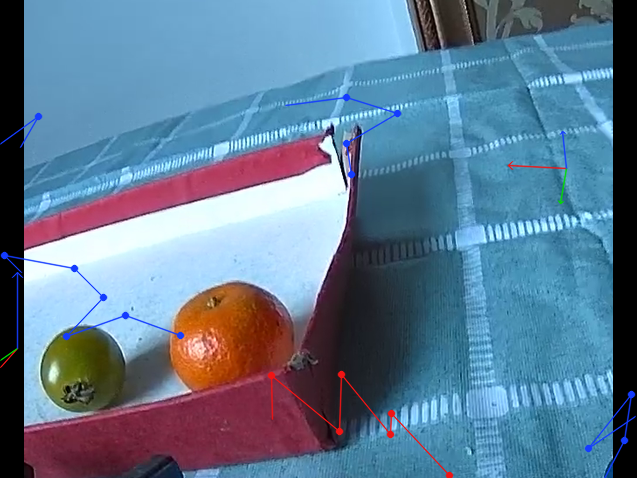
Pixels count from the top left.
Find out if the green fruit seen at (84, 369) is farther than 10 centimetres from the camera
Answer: yes
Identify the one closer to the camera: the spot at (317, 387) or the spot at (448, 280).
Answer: the spot at (317, 387)
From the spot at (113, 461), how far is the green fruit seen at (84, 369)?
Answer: approximately 4.6 centimetres
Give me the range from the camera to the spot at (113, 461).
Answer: approximately 20.3 centimetres
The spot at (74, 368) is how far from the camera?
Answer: approximately 23.5 centimetres
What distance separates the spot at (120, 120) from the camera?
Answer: approximately 89.3 centimetres
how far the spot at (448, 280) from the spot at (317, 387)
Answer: approximately 8.9 centimetres
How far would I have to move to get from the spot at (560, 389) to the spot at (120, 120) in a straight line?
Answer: approximately 82.0 centimetres
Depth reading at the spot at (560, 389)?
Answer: approximately 18.5 centimetres
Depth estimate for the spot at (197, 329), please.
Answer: approximately 21.7 centimetres
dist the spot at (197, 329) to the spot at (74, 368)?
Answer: approximately 5.9 centimetres
